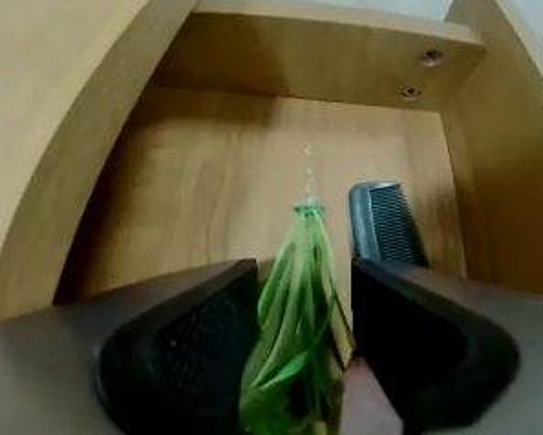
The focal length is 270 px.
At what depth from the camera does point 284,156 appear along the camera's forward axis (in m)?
0.157

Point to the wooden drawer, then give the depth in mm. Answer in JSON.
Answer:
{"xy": [214, 180], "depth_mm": 157}

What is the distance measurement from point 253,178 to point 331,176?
44 mm

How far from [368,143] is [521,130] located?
0.274ft

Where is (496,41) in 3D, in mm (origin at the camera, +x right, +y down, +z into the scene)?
(112, -79, 91)

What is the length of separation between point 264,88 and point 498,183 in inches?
5.64

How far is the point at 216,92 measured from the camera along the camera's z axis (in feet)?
0.558

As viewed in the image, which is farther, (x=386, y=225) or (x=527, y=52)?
(x=386, y=225)

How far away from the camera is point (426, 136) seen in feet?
0.494

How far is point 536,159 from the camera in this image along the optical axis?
0.275ft

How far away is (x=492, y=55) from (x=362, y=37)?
70 mm

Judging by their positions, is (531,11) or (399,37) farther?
(531,11)

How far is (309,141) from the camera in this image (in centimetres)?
15.7

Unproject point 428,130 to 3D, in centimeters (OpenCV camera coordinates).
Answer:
(9.9, -5.0, 15.1)

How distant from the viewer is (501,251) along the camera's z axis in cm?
11.0

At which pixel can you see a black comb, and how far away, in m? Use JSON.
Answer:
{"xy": [386, 220], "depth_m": 0.141}

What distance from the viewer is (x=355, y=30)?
0.107 meters

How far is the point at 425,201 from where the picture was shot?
0.144 metres
